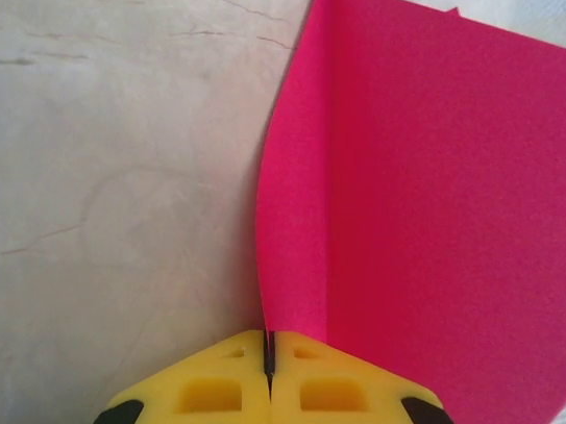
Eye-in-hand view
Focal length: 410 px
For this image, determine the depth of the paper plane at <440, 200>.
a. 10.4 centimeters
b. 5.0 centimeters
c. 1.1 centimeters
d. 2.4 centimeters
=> a.
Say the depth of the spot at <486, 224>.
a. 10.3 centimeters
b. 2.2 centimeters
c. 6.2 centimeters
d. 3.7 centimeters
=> a.
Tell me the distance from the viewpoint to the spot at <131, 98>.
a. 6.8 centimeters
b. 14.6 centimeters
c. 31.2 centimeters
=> a.
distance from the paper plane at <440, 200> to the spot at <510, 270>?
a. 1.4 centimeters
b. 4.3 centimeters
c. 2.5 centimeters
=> c.
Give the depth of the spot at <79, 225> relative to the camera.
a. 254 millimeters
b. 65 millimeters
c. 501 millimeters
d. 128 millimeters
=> b.
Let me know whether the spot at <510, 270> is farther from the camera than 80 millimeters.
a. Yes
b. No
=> a.
